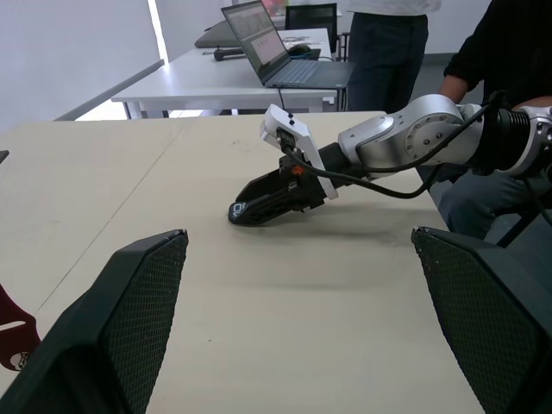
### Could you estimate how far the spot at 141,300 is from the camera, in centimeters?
It's roughly 7.0 cm from the lens.

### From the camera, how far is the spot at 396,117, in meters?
Somewhere near 0.315 m.

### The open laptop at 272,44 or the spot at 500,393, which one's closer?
The spot at 500,393 is closest.

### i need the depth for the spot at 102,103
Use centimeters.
Looks like 116.4 cm.

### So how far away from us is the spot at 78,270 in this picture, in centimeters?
Approximately 32.8 cm.

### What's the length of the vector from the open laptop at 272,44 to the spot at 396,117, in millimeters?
Best guess: 815 mm.

